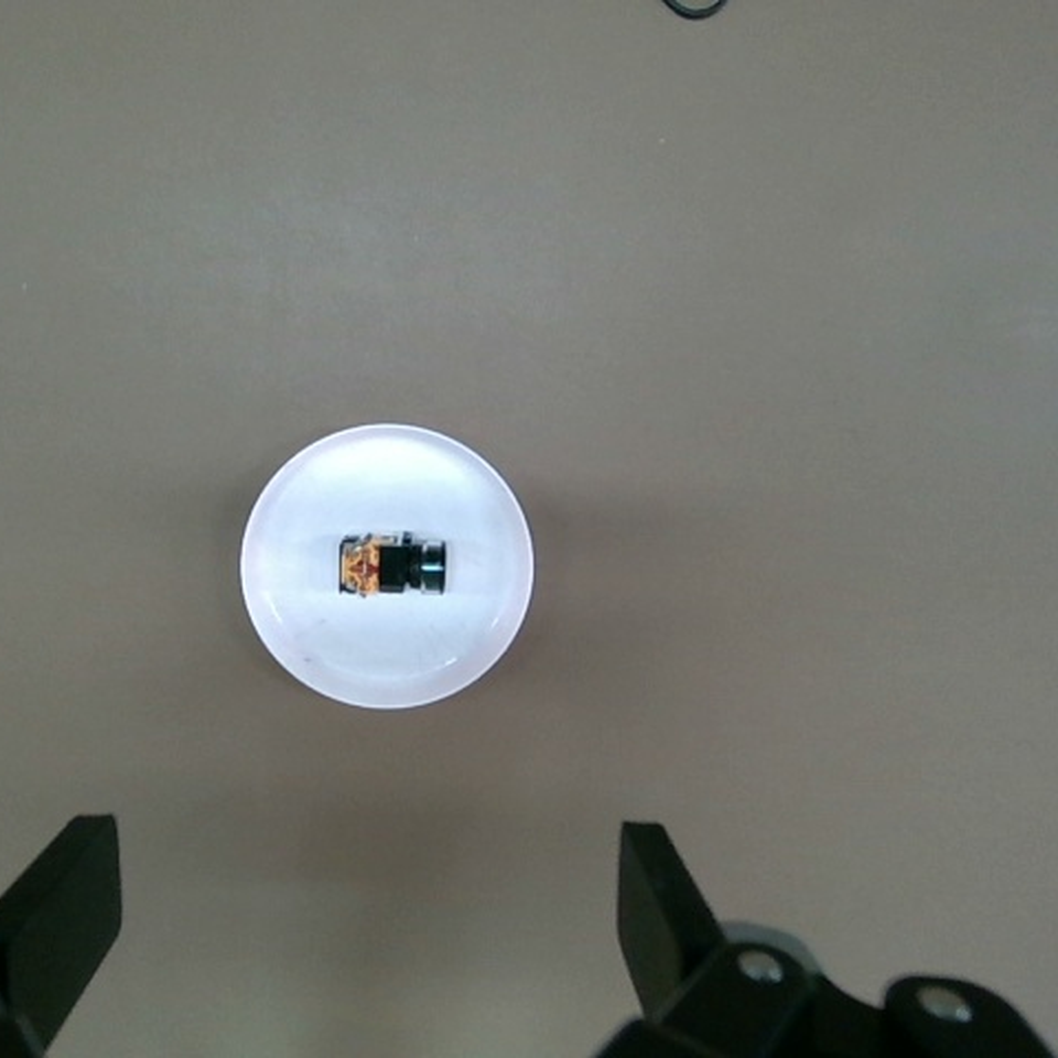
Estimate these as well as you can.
How far from the camera would you say the white plate is in centimetres? Leave out the unit. 55.2
How wide does the white plate measure in centimetres? Leave out the unit. 18.6
